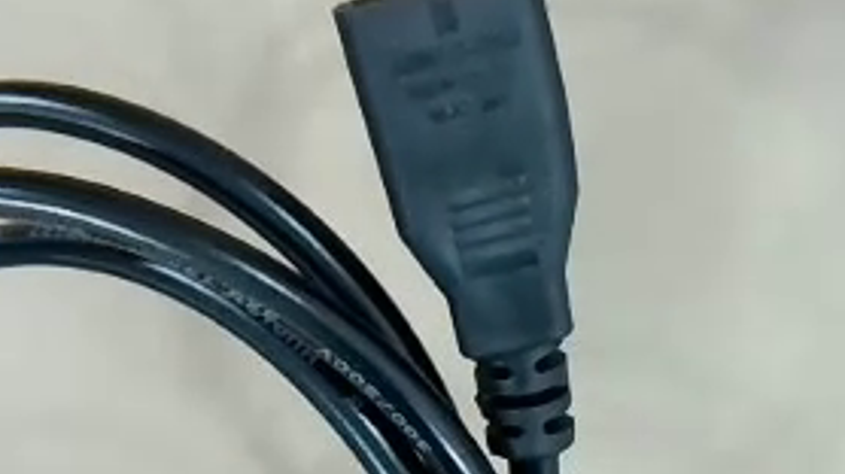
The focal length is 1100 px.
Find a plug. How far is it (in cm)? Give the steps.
Location: (451, 50)
Endpoints: (403, 238), (577, 194)
Size in the image = sqrt((577 - 403)^2 + (238 - 194)^2) = 179 px
True size ≈ 2.0 cm
Distance = focal length * true size / size in the image = 1100 * 2.0 / 179 = 12.3 cm
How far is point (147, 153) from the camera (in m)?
0.127
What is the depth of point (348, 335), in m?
0.126
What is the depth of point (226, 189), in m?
0.128
